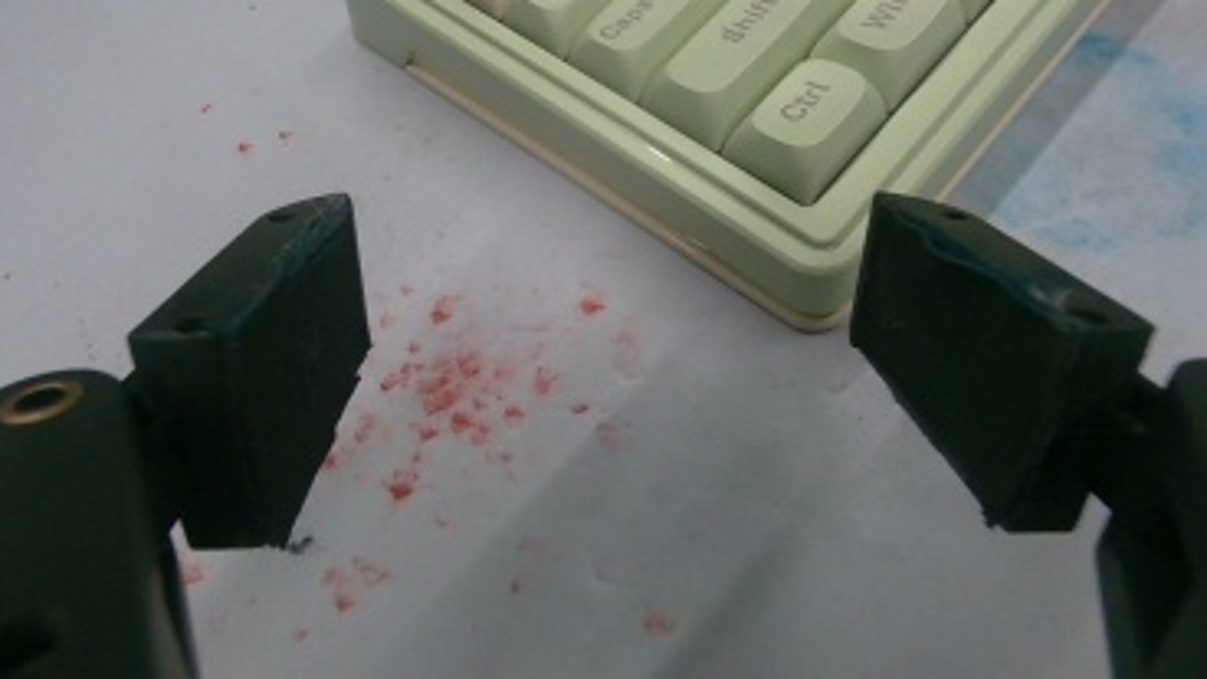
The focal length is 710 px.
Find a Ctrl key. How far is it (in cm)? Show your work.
Pixel: (808, 116)
Opposite edges: (762, 179), (855, 73)
Size in the image = √((855 - 762)² + (179 - 73)²) = 141 px
Physical size ≈ 2.3 cm
Distance = focal length × physical size / size in the image = 710 × 2.3 / 141 = 11.6 cm
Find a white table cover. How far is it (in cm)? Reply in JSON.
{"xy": [90, 103], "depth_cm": 21.5}
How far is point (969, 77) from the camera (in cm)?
11.9
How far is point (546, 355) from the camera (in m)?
0.14
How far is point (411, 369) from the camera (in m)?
0.14
